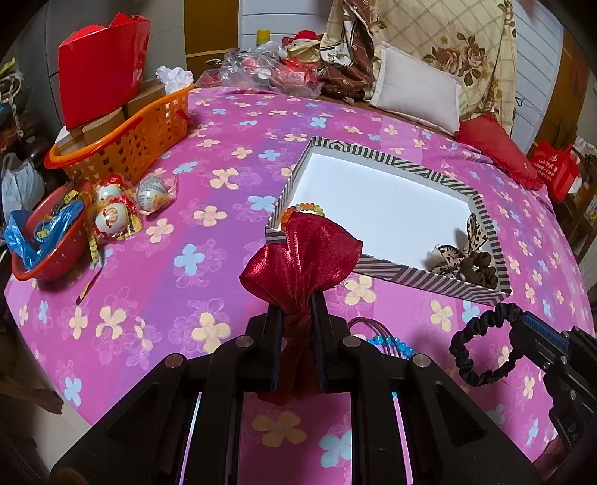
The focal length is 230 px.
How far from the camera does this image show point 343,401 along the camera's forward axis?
6.55 inches

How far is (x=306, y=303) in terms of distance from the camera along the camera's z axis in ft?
0.355

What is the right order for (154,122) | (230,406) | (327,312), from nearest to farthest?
(230,406)
(327,312)
(154,122)

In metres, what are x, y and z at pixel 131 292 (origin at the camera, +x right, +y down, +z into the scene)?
(-0.187, 0.055, 0.212)

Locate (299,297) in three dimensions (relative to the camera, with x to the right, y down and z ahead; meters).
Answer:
(0.002, 0.026, 0.108)

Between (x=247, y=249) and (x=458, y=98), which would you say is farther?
(x=458, y=98)

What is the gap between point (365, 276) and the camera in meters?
0.249

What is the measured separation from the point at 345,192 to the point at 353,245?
230 mm

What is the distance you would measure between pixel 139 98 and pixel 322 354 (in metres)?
0.452

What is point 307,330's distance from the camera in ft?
0.349

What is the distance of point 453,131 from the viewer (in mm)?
701

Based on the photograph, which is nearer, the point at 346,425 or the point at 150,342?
the point at 346,425

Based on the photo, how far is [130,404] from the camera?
4.2 cm

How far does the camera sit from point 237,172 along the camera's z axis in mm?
331

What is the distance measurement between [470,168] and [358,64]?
0.609m

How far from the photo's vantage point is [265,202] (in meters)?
0.312

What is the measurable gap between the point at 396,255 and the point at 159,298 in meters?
0.283

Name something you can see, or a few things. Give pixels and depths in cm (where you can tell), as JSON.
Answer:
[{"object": "orange basket", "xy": [123, 149], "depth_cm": 26.4}, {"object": "red bag", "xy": [101, 67]}, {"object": "red bowl", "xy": [45, 243]}, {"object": "red cushion", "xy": [493, 149]}, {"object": "striped tray", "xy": [396, 278], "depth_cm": 23.5}, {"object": "shiny red pouch", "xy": [302, 257], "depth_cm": 11.5}]
